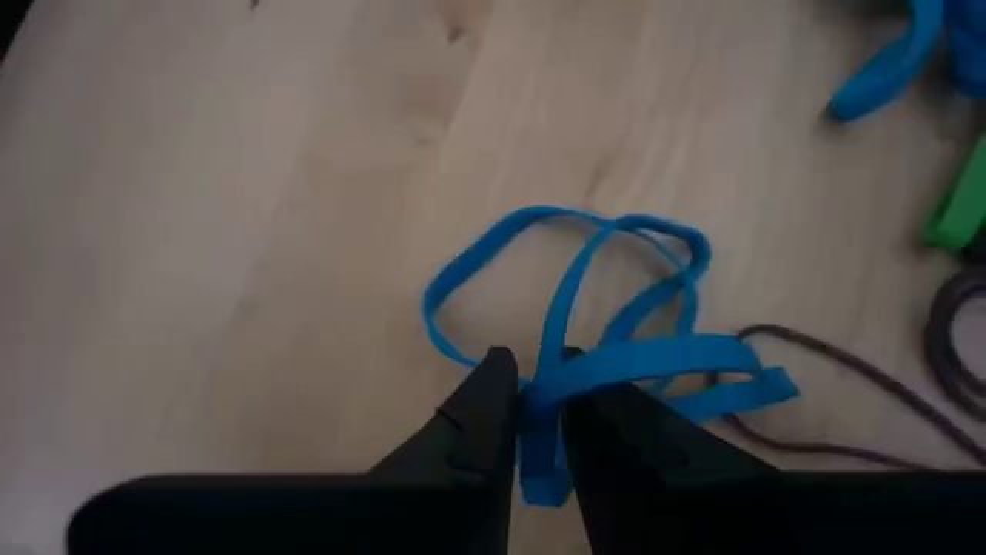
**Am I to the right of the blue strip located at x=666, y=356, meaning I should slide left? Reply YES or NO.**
NO

